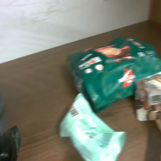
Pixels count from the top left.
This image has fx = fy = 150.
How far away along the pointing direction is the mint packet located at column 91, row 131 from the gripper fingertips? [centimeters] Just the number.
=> 10.8
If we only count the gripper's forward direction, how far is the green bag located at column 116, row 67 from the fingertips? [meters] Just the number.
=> 0.221
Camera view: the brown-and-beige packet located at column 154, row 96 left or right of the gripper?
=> right
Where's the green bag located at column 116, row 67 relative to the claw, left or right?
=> right
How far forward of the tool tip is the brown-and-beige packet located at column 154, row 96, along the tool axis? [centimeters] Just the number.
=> 16.2
